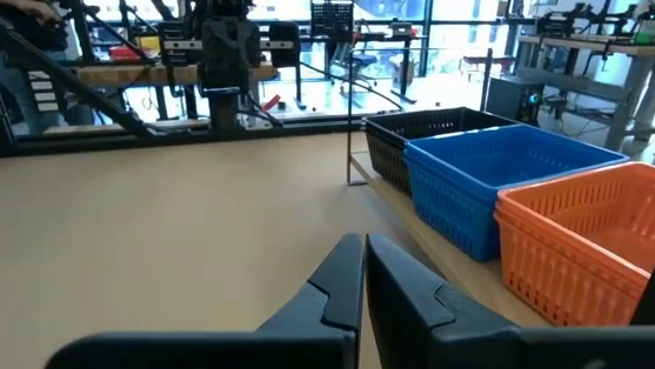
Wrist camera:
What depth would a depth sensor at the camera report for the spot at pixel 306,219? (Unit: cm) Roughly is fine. 42 cm
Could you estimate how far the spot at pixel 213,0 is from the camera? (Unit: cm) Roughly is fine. 50 cm
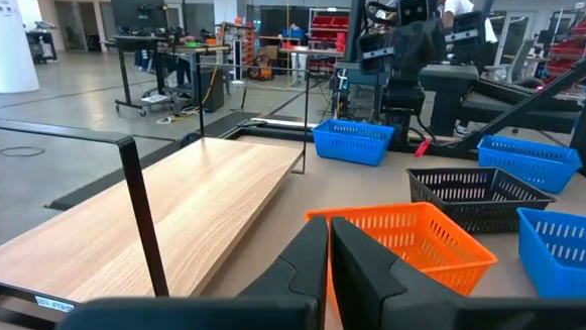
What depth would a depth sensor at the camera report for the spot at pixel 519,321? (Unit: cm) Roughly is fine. 3 cm
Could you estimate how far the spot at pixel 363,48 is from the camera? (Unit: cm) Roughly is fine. 52 cm
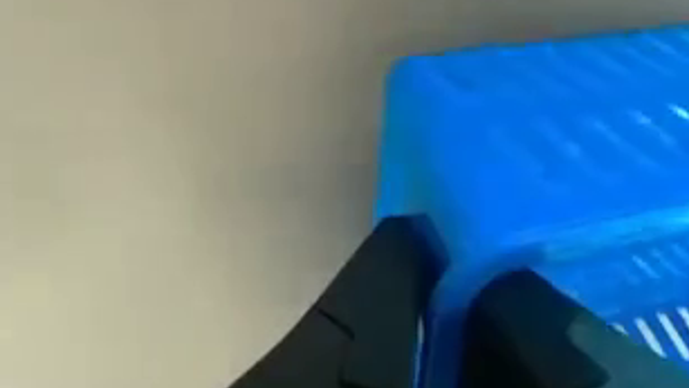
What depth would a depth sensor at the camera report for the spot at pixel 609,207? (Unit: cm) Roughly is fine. 9 cm
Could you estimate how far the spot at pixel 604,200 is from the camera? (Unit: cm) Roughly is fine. 9 cm
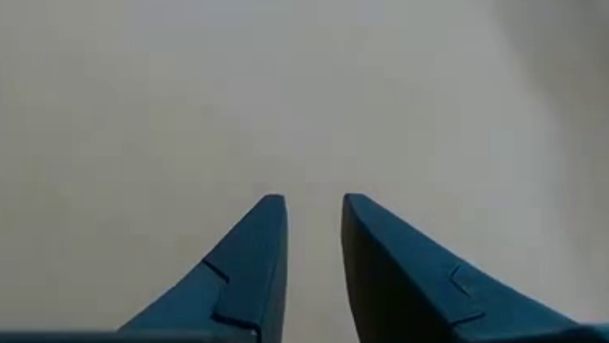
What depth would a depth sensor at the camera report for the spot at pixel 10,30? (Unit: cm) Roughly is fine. 19 cm
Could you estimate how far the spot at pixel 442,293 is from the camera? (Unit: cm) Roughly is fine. 7 cm
